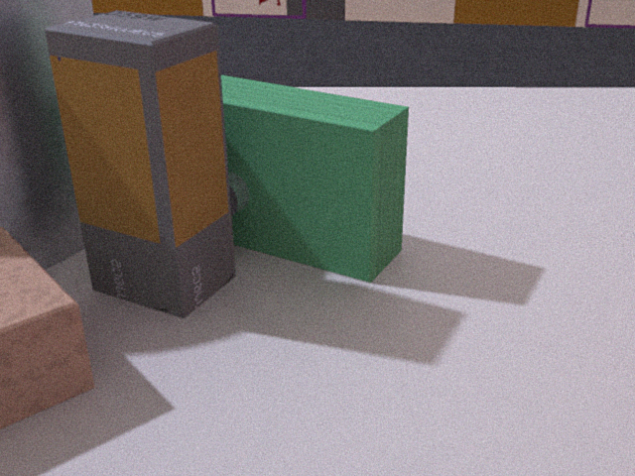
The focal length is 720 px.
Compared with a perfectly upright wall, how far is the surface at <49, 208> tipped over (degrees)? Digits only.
2
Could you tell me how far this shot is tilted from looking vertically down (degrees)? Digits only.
62
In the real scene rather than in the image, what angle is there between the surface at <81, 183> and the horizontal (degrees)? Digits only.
90
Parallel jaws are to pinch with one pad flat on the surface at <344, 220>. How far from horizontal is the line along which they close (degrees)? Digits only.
0
